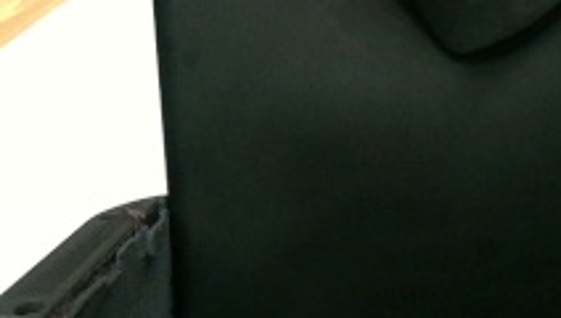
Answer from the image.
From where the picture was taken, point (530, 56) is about 74 millimeters away.
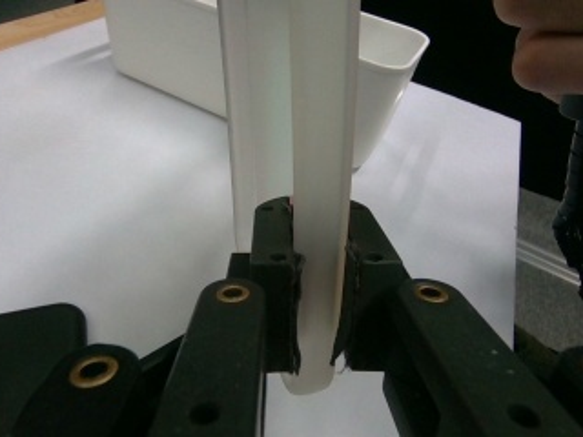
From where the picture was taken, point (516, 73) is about 135 millimeters away.
